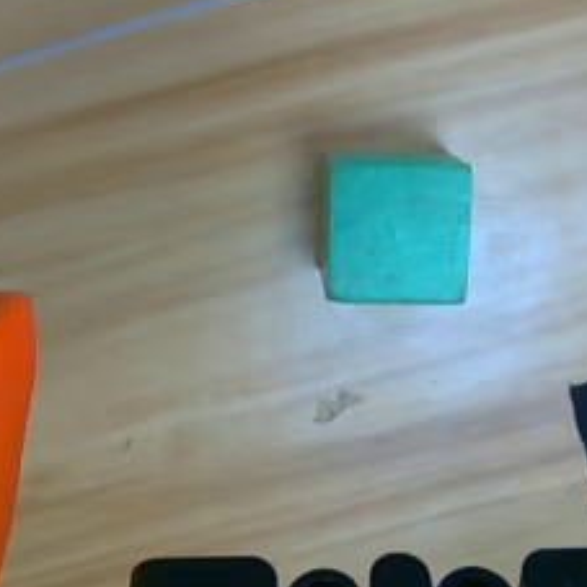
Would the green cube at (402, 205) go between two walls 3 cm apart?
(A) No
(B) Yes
(A)
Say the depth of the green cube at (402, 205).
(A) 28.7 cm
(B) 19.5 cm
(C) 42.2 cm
(A)
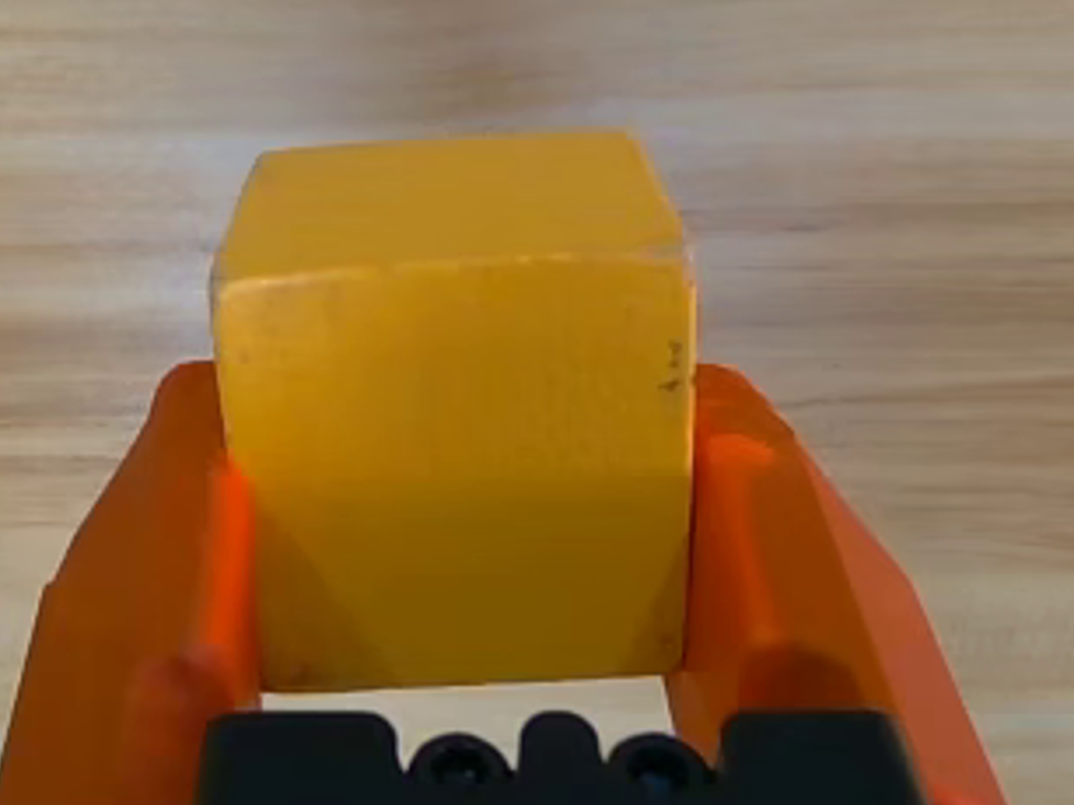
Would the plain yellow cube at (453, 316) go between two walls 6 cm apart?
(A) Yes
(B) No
(A)
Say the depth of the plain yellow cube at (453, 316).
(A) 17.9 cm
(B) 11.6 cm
(B)
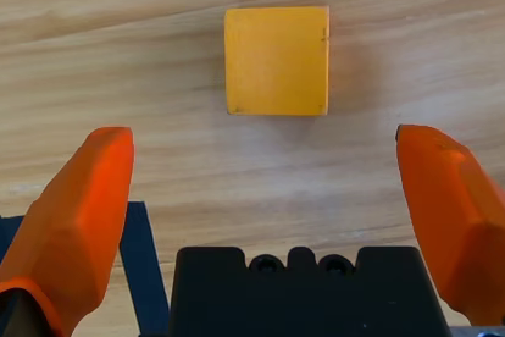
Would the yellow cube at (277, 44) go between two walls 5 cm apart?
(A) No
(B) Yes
(B)
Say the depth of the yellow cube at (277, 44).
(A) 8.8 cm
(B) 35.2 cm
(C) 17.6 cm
(C)
